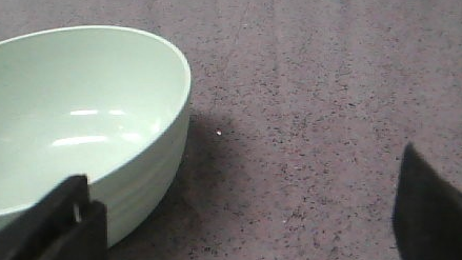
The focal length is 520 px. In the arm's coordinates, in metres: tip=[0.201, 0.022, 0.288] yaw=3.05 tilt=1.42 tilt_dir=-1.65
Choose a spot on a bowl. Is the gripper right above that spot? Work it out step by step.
Bowl: at (32, 110)
Going straight down, the gripper lands: below the image
Offset right in the image ≈ -0.179 m
Offset up in the image ≈ 0.254 m
Image right, in the arm's axes = (cos(yaw), sin(yaw)) = (cos(3.05), sin(3.05)) = (-0.996, 0.091)
Image up, in the arm's axes = (-sin(yaw), cos(yaw)) = (-0.091, -0.996)
Move = offset right × image right + offset up × image up = -0.179 × (-0.996, 0.091) + 0.254 × (-0.091, -0.996) = (0.155, -0.269) m
New position = tip + move = (0.201, 0.022) + (0.155, -0.269) = (0.356, -0.247) m
Length of the move = √(0.155² + (-0.269)²) = 0.310 m
Lined up (within 0.02 m)? 0.310 ≥ 0.02, so no
